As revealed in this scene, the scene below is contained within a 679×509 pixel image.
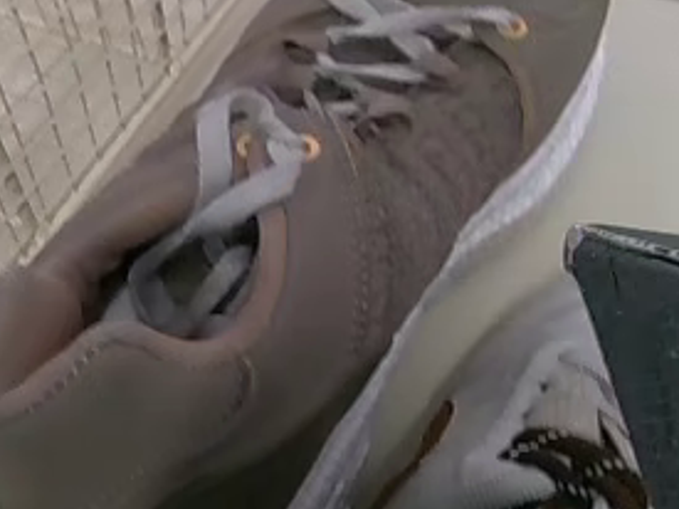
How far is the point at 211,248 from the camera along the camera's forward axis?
18.0cm

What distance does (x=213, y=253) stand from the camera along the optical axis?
0.589 ft

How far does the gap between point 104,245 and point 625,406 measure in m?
0.105

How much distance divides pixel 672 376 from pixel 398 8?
0.544 feet

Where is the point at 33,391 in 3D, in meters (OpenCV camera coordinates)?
(-0.048, 0.022, 0.146)

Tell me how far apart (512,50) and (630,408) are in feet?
0.488

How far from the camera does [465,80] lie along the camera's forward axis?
225mm

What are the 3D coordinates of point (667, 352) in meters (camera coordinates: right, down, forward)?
(0.028, 0.009, 0.091)

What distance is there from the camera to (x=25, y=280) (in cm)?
16.4

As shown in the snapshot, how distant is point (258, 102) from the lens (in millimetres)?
198

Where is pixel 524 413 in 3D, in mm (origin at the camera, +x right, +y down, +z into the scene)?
(34, 30, 192)

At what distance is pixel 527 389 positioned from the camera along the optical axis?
7.71 inches

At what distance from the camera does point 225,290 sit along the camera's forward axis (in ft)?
0.573

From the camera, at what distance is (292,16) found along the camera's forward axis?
24.4 cm

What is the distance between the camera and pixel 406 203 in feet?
0.651

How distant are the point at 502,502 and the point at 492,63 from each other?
0.103 metres
